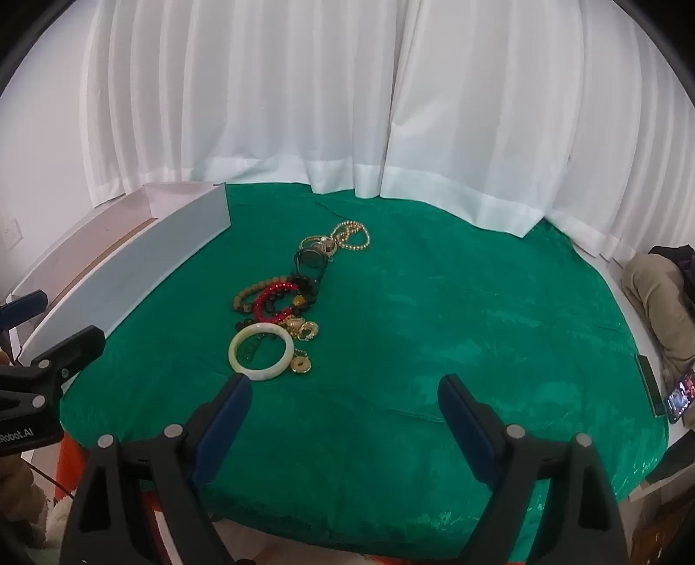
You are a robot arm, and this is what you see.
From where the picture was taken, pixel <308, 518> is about 165 millimeters away.
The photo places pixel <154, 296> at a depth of 341 millimeters.
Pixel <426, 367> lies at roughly 292 millimeters from the camera.
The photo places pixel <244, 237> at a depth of 480 millimeters.
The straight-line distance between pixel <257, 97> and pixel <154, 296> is 606 millimeters.
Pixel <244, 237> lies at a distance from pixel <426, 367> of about 397 millimeters.
